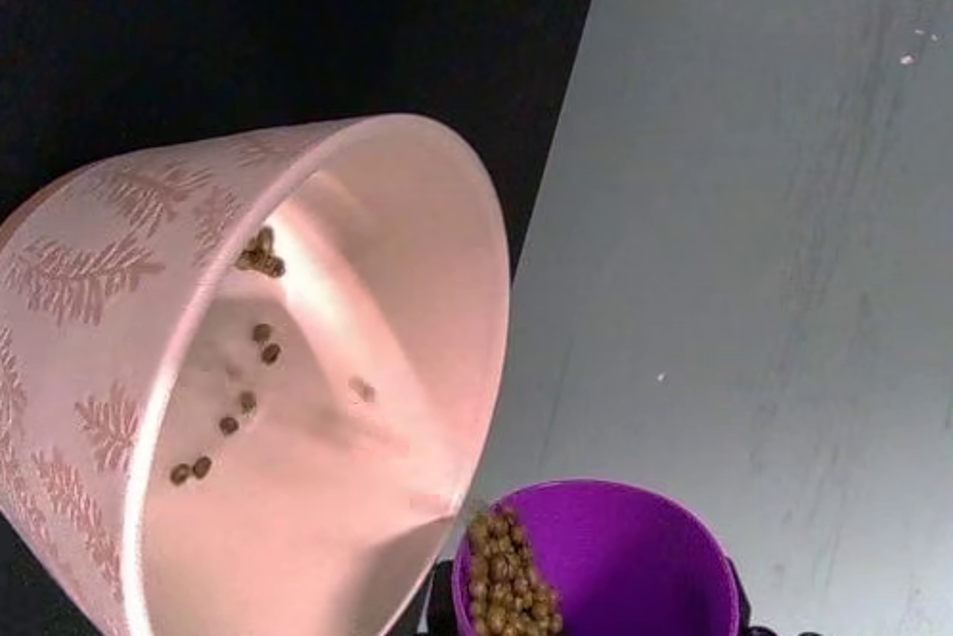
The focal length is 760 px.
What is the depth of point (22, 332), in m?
0.133
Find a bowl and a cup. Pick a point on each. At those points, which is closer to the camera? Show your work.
Bowl: pixel (52, 313), depth ≈ 12.9 cm
Cup: pixel (634, 608), depth ≈ 15.9 cm
Compare the depths: 12.9 < 15.9
Closer: bowl
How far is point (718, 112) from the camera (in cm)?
70.6
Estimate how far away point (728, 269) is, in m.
0.683
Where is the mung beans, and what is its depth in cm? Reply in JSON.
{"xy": [511, 587], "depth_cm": 15.5}
